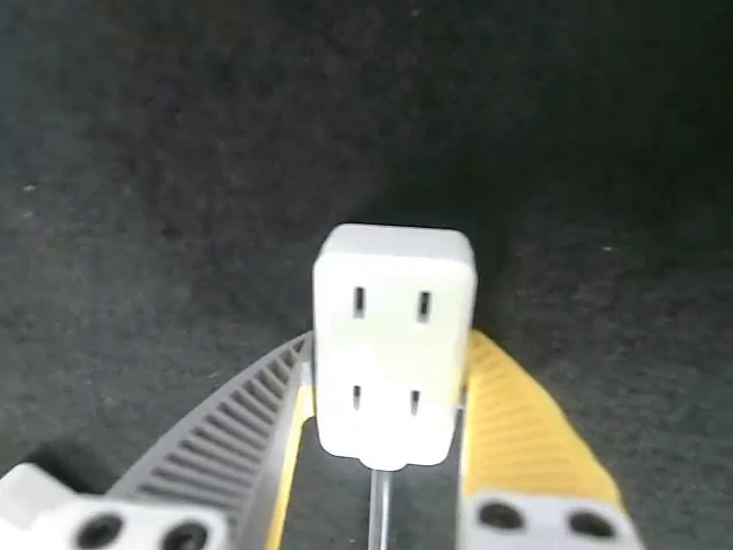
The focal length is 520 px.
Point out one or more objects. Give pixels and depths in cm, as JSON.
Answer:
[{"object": "white outlet block", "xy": [392, 309], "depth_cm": 10.2}]

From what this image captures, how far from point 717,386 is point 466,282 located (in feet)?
0.218

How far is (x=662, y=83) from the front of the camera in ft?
0.314

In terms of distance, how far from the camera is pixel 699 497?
12.8 cm

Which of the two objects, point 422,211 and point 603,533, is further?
point 422,211

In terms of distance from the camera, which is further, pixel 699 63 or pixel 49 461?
pixel 49 461

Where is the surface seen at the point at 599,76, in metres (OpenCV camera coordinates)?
(0.046, -0.036, 0.097)

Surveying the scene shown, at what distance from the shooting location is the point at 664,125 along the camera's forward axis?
98mm

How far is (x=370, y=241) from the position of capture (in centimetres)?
10.3

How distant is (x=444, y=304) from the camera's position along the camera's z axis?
0.100m

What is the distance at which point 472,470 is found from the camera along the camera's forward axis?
86mm

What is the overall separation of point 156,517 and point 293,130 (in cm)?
7.7

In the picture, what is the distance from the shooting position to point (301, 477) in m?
0.150

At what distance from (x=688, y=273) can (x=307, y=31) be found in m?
0.092

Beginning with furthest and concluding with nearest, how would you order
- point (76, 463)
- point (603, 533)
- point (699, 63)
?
1. point (76, 463)
2. point (699, 63)
3. point (603, 533)

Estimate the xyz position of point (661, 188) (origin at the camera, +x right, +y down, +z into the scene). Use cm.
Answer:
(6.0, -1.6, 10.3)

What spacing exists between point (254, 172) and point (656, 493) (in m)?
0.125

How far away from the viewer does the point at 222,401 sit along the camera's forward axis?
0.099 metres
